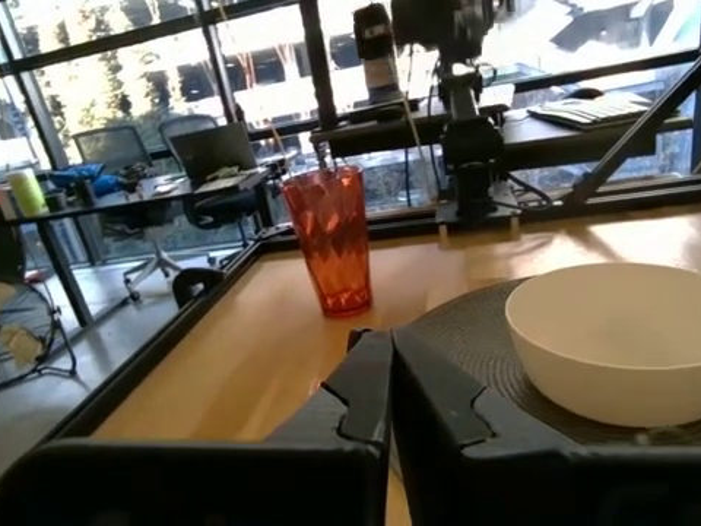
Operator: Which has more distance from the camera: the spot at (469, 113) or the spot at (5, 76)?
1) the spot at (5, 76)
2) the spot at (469, 113)
Robot: 1) the spot at (5, 76)
Operator: camera to the spot at (41, 151) distance pls
1) 3.54 m
2) 1.77 m
3) 14.11 m
4) 7.06 m
Robot: 1) 3.54 m
Operator: How far off is the spot at (567, 155) from whoever took this picture?
1) 3.69 m
2) 1.85 m
3) 0.92 m
Robot: 3) 0.92 m
